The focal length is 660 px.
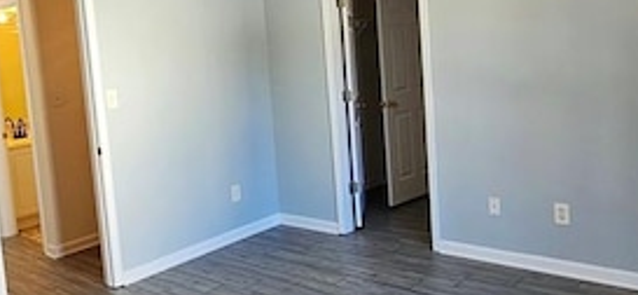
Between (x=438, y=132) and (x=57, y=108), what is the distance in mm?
2714

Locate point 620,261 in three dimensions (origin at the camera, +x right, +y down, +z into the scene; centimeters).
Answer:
(158, 59, 368)

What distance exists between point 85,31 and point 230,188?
159 cm

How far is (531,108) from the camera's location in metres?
3.79

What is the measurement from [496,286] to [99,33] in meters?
2.75

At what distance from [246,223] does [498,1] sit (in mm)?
2413

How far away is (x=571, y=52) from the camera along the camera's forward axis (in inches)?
141

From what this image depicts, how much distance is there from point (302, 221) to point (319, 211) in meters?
0.18

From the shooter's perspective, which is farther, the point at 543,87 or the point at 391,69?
the point at 391,69

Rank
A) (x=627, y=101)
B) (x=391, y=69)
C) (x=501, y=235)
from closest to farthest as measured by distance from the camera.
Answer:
(x=627, y=101), (x=501, y=235), (x=391, y=69)

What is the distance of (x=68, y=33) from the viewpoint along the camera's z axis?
15.1 feet

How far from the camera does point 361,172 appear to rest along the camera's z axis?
16.7 ft

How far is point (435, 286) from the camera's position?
12.6 ft

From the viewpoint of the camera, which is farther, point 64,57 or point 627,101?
point 64,57

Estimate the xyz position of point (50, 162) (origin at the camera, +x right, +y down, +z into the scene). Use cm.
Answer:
(-197, 11, 464)

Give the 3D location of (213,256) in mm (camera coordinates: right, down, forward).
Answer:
(-745, 754, 4580)

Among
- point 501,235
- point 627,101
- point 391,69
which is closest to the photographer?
point 627,101

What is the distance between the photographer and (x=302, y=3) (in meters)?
4.70

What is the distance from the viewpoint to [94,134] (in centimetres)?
393

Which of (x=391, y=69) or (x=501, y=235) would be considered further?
(x=391, y=69)

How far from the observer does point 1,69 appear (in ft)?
18.7

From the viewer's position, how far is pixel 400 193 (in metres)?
5.63

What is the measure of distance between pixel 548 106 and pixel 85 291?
2.95 metres
